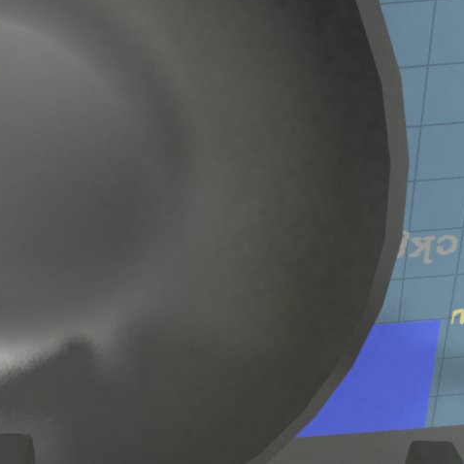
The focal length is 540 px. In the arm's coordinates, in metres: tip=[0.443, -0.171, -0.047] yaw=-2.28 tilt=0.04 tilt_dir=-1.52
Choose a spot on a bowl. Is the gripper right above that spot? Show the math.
Bowl: at (97, 195)
Spot straight below the gripper: (205, 350)
Gap right in the picture: about -0.024 m
Gap up in the picture: about 0.033 m
Picture right, in the arm's axes = (cos(yaw), sin(yaw)) = (cos(-2.28), sin(-2.28)) = (-0.651, -0.759)
Picture up, in the arm's axes = (-sin(yaw), cos(yaw)) = (0.759, -0.651)
Move = gap right * picture right + gap up * picture up = -0.024 * (-0.651, -0.759) + 0.033 * (0.759, -0.651) = (0.041, -0.003) m
Goal = tip + move = (0.443, -0.171) + (0.041, -0.003) = (0.484, -0.174) m
Distance to move = sqrt(0.041^2 + (-0.003)^2) = 0.041 m
Lined up (within 0.02 m)? 0.041 >= 0.02, so no
